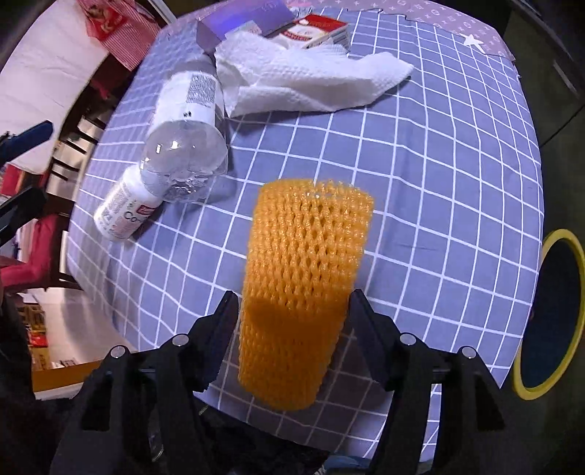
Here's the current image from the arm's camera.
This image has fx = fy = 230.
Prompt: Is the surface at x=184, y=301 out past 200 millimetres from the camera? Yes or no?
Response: No.

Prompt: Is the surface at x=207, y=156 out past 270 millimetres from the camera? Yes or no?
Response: No.

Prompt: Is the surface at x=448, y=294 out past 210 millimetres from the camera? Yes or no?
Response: No.

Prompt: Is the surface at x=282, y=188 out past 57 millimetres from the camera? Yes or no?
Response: Yes.

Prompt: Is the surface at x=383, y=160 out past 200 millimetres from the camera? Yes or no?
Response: No.

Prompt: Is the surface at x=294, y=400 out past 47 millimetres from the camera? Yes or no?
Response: Yes.

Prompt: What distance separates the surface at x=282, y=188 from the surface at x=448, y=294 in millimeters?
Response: 129 millimetres.

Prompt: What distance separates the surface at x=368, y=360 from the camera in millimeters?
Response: 81 millimetres.

